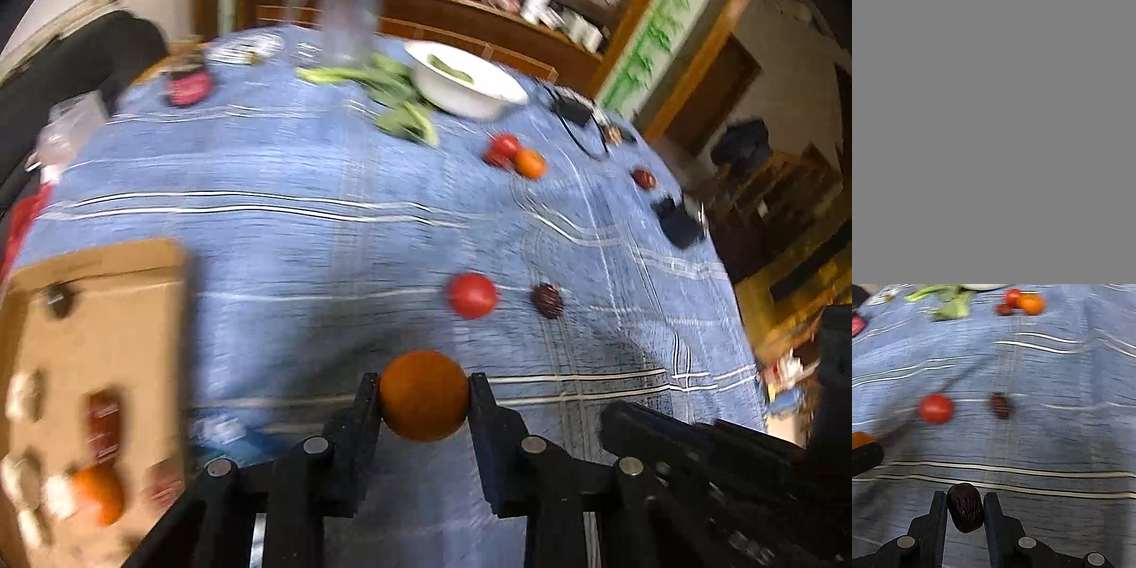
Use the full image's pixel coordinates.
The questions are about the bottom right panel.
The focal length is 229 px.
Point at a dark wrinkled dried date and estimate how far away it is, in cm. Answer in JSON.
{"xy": [965, 512], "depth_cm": 10.7}
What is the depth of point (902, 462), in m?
0.222
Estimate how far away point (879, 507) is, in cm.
20.8
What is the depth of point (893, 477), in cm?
21.7
